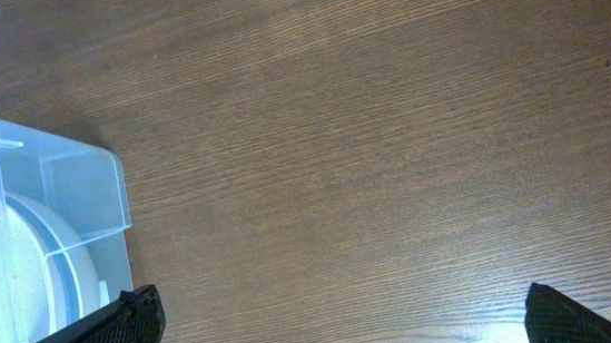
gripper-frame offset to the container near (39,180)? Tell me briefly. It's 27.3 centimetres left, 7.1 centimetres down and 22.0 centimetres forward.
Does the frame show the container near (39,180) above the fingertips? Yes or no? Yes.
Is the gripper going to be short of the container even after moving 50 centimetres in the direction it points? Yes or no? no
